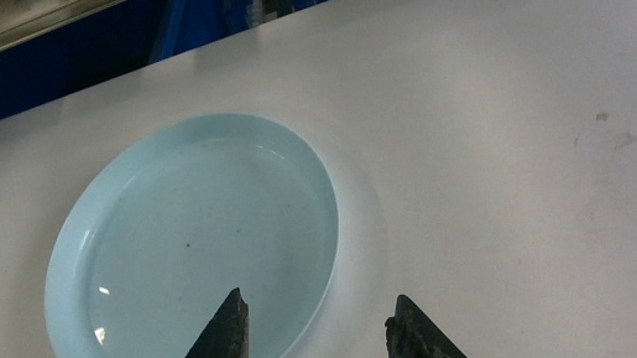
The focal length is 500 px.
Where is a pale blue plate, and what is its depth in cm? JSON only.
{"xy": [218, 205], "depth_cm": 31.5}
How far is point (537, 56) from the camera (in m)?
0.299
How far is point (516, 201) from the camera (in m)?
0.254
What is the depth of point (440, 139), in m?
0.288
